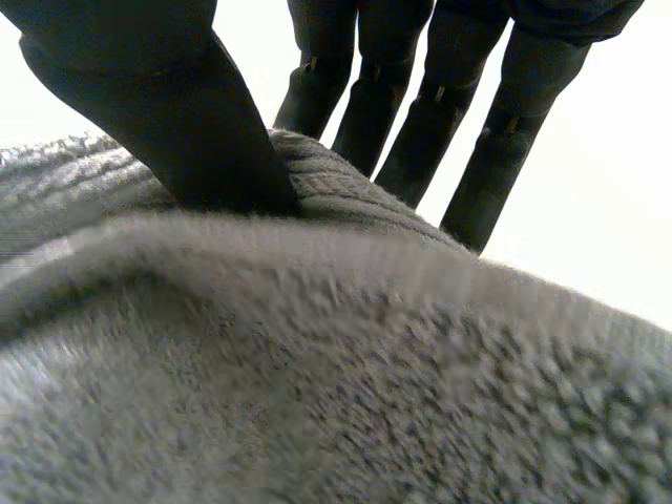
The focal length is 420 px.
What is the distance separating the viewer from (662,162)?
55.3 cm

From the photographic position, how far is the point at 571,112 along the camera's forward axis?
648 millimetres

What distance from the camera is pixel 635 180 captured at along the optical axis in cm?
56.0

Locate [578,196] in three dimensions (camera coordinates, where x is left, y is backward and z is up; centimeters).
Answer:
(-35.1, -58.7, 7.4)

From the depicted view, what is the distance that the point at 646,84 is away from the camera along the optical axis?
60.7 centimetres

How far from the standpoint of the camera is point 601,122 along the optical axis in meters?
0.619

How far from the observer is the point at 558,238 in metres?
0.587

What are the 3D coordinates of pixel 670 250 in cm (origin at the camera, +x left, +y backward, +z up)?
(-42.0, -50.8, -0.2)

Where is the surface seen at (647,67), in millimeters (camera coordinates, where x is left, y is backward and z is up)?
(-474, -617, 272)

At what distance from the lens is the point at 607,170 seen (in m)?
0.583

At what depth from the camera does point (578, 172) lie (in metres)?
0.602

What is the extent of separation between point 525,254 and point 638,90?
0.980ft

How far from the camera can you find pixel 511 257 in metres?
0.610
